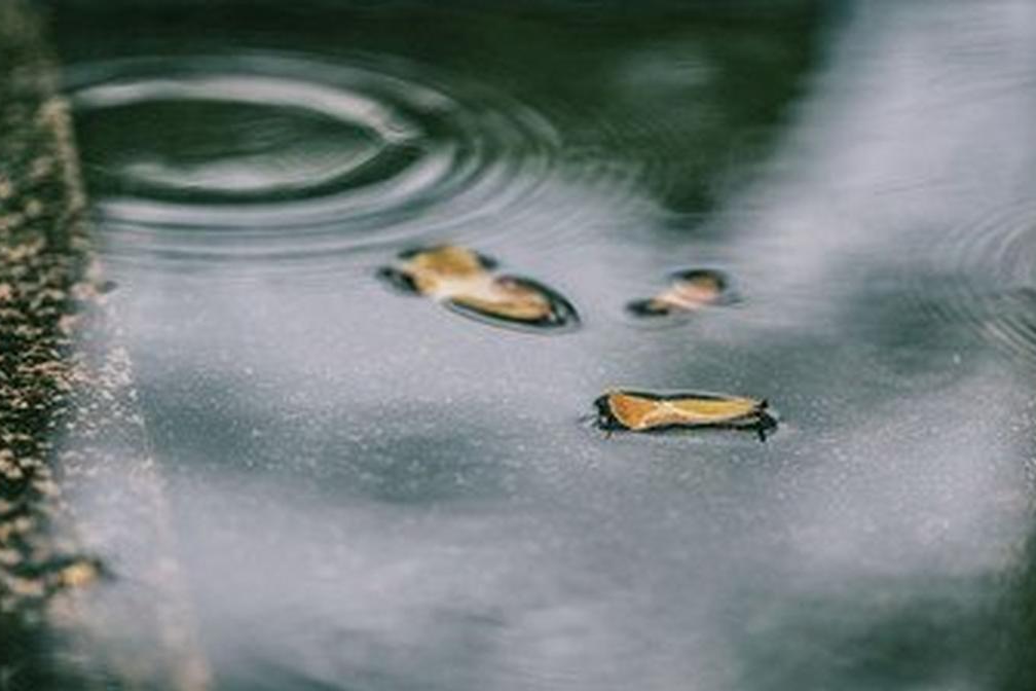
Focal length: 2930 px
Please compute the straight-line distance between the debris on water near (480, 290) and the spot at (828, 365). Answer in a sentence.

I get 9.9 centimeters.

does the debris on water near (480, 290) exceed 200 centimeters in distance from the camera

no

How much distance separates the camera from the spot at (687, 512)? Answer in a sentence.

It's about 68.8 centimeters away.

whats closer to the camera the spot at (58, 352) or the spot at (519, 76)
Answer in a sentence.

That's the spot at (58, 352).

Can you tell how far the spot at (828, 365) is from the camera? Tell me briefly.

Somewhere near 75.2 centimeters.

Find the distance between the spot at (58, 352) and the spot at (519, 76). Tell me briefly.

About 23.2 centimeters.

